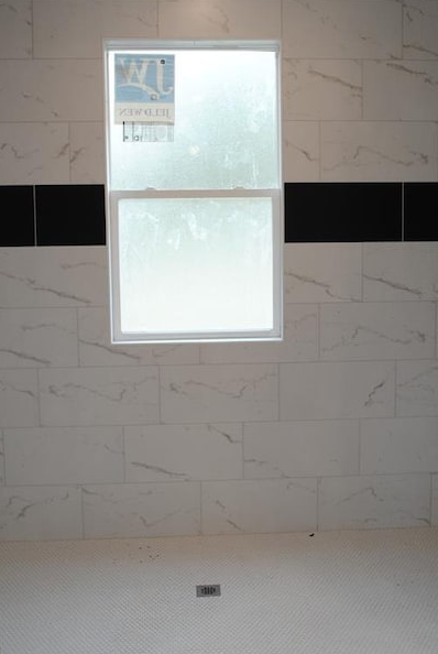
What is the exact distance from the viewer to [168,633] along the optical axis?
2942mm

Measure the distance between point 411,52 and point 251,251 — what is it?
4.11 feet

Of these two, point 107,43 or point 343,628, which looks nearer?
point 343,628

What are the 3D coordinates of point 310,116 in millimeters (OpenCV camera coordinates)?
(448, -1026, 3615)

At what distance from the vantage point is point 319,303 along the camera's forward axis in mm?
3714

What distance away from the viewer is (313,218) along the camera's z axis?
3665mm

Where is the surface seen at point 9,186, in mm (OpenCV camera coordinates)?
(-1002, -673, 3631)

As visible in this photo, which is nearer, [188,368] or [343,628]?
[343,628]

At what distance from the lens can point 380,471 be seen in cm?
384

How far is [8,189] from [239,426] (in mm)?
1609

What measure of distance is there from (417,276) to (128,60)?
1.78m

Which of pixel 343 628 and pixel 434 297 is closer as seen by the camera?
pixel 343 628

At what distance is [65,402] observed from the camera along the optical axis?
3.76 m

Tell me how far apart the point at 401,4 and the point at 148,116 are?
1349 mm

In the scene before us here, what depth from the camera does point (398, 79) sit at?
3.62 meters

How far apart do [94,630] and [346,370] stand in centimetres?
166

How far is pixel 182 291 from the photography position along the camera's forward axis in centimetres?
379

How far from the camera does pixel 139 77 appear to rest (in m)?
3.63

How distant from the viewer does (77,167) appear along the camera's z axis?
362 cm

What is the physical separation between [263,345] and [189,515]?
937mm

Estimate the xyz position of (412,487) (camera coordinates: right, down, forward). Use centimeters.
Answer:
(99, 82, 385)
